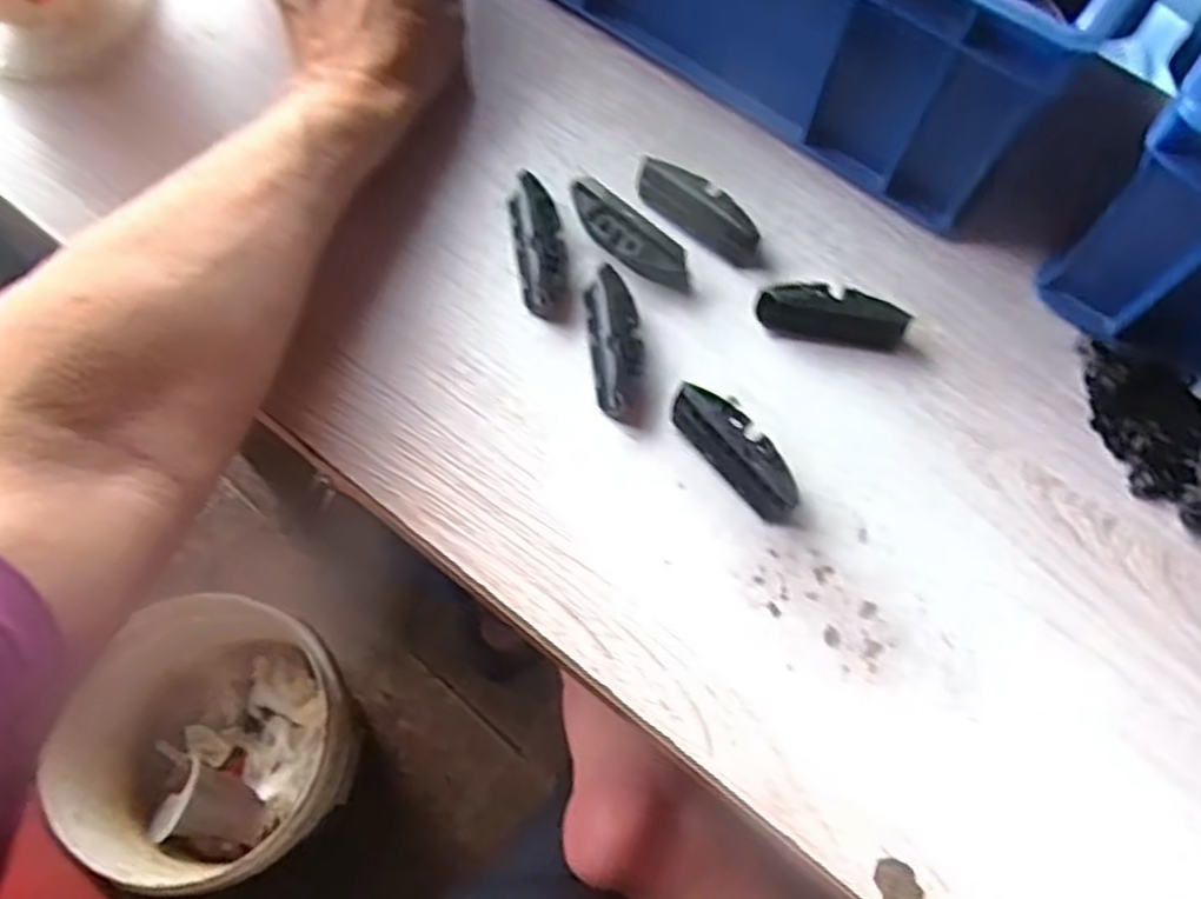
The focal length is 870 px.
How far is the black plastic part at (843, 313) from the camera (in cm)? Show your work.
Endpoints: (756, 302), (908, 327)
Real span ≈ 7.3 cm
Apparent span = √((908 − 756)² + (327 − 302)²) = 154 px
Depth = focal length × real span / apparent span = 870 × 7.3 / 154 = 41.2 cm
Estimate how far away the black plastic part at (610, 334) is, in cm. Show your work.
Endpoints: (604, 264), (627, 423)
Real span ≈ 7.3 cm
Apparent span = √((627 − 604)² + (423 − 264)²) = 161 px
Depth = focal length × real span / apparent span = 870 × 7.3 / 161 = 39.4 cm
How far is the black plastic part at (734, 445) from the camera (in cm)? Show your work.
Endpoints: (679, 386), (795, 509)
Real span ≈ 7.5 cm
Apparent span = √((795 − 679)² + (509 − 386)²) = 169 px
Depth = focal length × real span / apparent span = 870 × 7.5 / 169 = 38.6 cm
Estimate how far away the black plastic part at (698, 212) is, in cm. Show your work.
Endpoints: (639, 167), (760, 250)
Real span ≈ 7.2 cm
Apparent span = √((760 − 639)² + (250 − 167)²) = 147 px
Depth = focal length × real span / apparent span = 870 × 7.2 / 147 = 42.6 cm
